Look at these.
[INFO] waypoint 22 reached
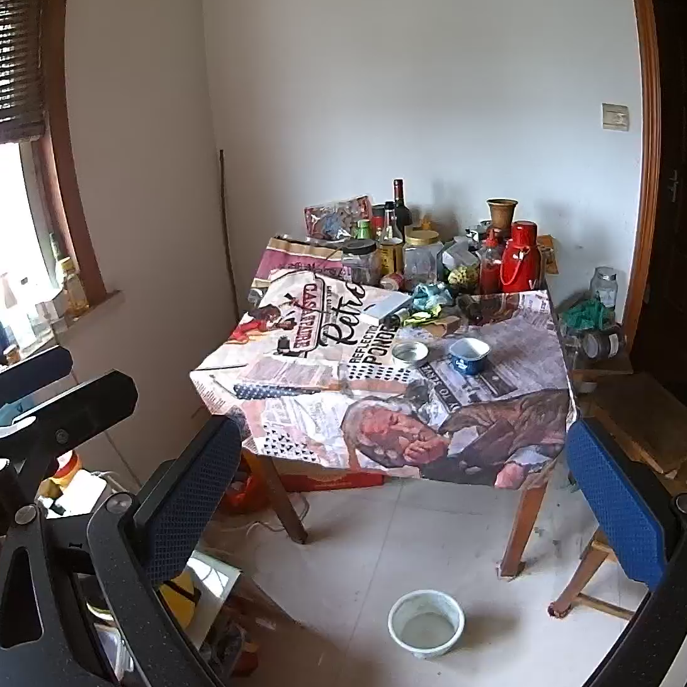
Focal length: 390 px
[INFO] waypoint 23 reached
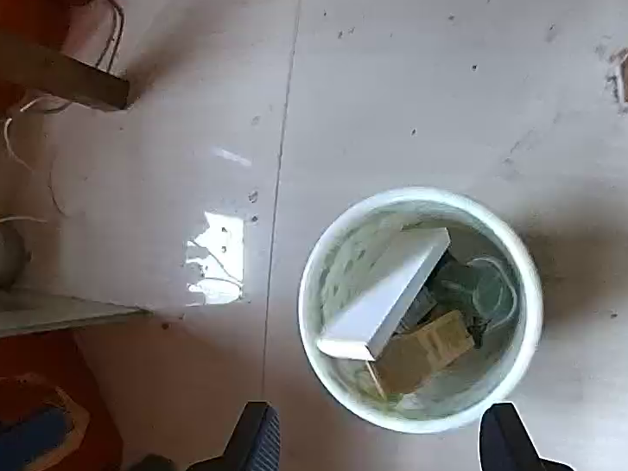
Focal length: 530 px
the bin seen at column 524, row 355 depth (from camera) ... 365 mm.
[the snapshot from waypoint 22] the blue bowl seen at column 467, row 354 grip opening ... 78 mm.
